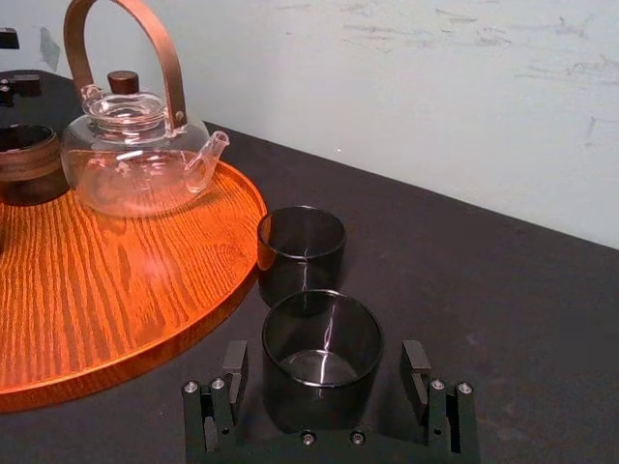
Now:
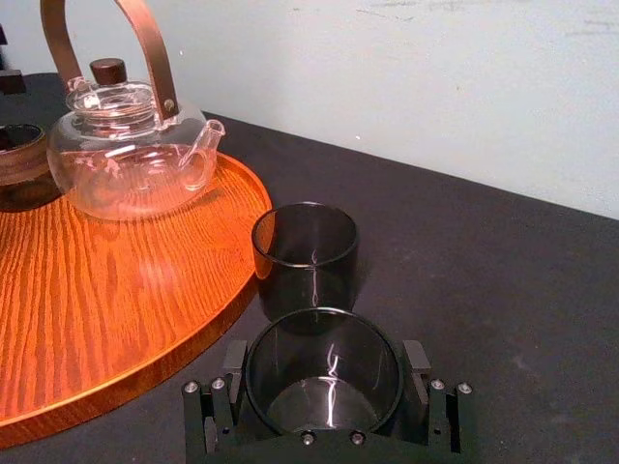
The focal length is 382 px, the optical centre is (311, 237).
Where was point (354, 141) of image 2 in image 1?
[335, 153]
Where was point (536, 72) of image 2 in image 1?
[491, 104]
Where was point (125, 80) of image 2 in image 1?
[137, 91]
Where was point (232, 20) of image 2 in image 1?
[227, 37]
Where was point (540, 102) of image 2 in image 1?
[494, 129]
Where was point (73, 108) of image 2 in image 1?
[87, 113]
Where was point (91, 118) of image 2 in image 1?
[104, 123]
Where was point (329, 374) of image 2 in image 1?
[323, 348]
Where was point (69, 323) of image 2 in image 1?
[90, 305]
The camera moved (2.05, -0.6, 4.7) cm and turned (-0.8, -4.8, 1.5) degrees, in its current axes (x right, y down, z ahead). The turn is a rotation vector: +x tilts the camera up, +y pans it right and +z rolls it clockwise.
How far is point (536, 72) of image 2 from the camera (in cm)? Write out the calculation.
Same point in image 1: (491, 104)
Lens distortion: small
Corrected for the turn = (491, 104) rotated by (0.8, 4.8, -1.5) degrees = (529, 87)
Disparity in y = 87 − 72 = 15 px
Pixels from centre = 87 − 237 = -150 px
Depth = (focal length × move down − pixels from centre × move ahead) ÷ disparity = (382 × (-0.6) − (-150) × 4.7) ÷ 15 = (-229.2 − (-705)) ÷ 15 = 475.8 ÷ 15 = 31.7 cm
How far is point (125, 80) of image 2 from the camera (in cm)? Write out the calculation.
Same point in image 1: (137, 91)
Lens distortion: small
Corrected for the turn = (137, 91) rotated by (0.8, 4.8, -1.5) degrees = (170, 94)
Disparity in x = 170 − 125 = 45 px
Pixels from centre = 170 − 311 = -141 px
Depth = (focal length × move right − pixels from centre × move ahead) ÷ disparity = (382 × 2.05 − (-141) × 4.7) ÷ 45 = (783.1 − (-662.7)) ÷ 45 = 1445.8 ÷ 45 = 32.1 cm
